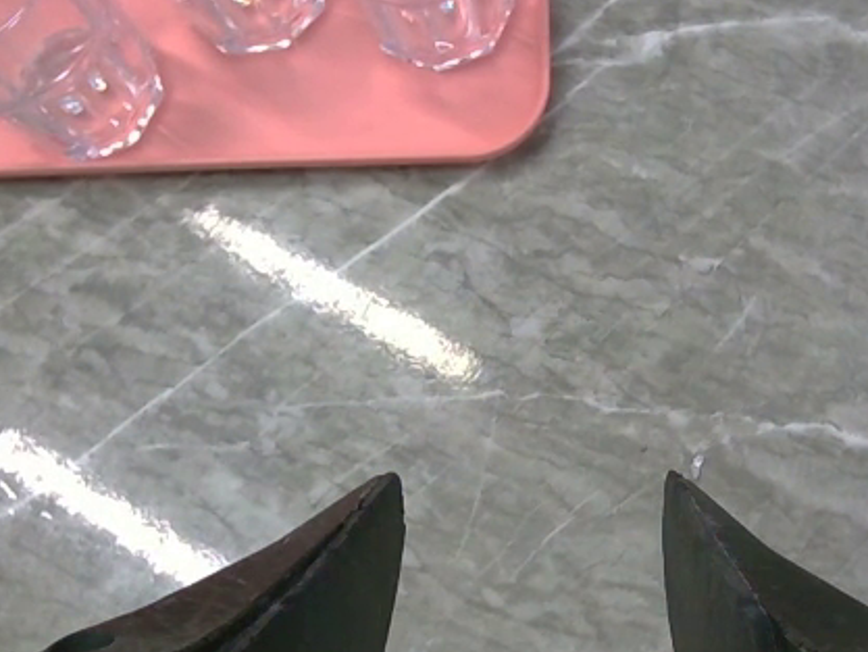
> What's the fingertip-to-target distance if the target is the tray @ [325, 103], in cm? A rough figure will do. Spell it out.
twenty-seven centimetres
